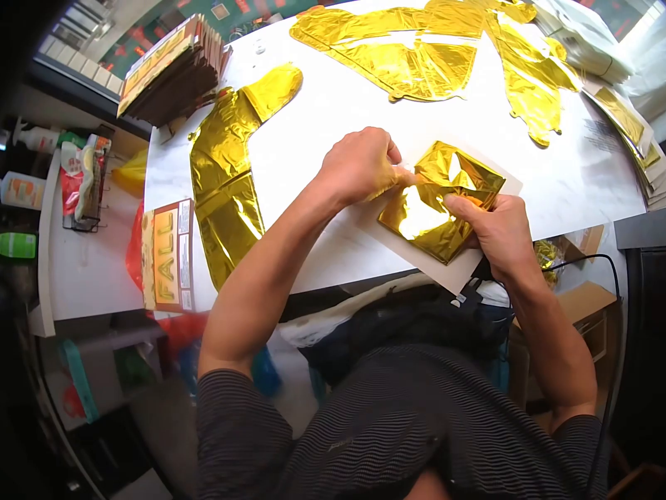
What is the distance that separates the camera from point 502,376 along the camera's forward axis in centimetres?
52.5

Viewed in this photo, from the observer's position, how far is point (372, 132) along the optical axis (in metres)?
0.253

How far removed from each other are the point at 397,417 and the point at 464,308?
0.946 ft

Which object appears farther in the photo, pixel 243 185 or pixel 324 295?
pixel 324 295

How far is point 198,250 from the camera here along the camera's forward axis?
0.391 m

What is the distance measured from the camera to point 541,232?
273 mm

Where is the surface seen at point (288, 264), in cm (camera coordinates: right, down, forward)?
(-4.3, 1.4, 24.9)

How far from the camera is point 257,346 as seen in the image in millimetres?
265

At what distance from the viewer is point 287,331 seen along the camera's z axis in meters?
0.518

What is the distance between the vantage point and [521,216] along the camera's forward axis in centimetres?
21.8

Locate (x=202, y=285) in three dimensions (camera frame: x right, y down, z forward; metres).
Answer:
(-0.217, 0.055, 0.383)

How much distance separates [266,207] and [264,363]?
2.615 feet

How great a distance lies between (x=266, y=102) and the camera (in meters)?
0.382

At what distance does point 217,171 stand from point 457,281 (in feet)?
1.360

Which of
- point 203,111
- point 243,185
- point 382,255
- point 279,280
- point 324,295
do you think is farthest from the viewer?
point 324,295

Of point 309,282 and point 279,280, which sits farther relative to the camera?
point 309,282

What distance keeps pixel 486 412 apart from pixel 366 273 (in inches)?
9.19

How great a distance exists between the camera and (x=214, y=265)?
385mm

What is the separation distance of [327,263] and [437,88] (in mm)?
319

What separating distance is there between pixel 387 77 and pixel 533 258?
344 mm

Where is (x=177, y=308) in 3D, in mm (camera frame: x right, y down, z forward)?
(-286, 99, 395)

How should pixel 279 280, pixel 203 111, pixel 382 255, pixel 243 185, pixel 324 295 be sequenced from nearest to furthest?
pixel 279 280 → pixel 382 255 → pixel 243 185 → pixel 203 111 → pixel 324 295

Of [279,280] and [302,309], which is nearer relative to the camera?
[279,280]
